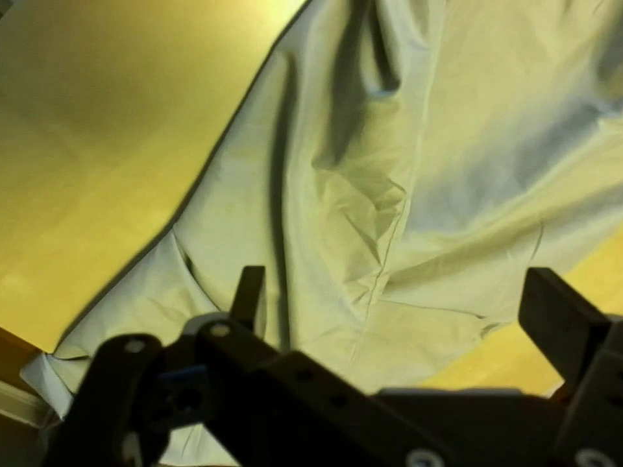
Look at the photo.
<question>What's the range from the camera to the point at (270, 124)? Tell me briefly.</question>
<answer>Roughly 12 inches from the viewpoint.</answer>
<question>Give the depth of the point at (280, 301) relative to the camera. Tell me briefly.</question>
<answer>14 inches or so.</answer>
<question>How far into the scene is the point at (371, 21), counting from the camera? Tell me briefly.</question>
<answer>It's 11 inches away.</answer>
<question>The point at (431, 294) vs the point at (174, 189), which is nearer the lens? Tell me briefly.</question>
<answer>I'd say the point at (174, 189).</answer>
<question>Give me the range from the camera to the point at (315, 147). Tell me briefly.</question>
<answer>It's about 12 inches away.</answer>
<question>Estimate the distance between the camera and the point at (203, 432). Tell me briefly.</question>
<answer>16 inches from the camera.</answer>
